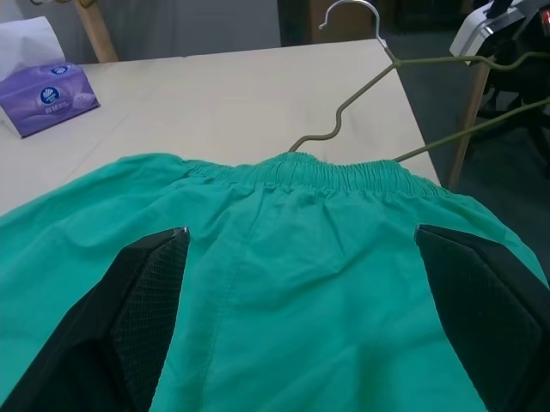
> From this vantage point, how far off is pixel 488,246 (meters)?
0.077 meters
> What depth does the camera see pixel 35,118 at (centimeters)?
46.6 centimeters
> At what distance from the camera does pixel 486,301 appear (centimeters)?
7.0 centimeters
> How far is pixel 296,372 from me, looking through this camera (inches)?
5.9 inches
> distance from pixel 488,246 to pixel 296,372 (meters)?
0.105 meters
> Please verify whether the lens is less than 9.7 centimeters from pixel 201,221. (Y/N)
N
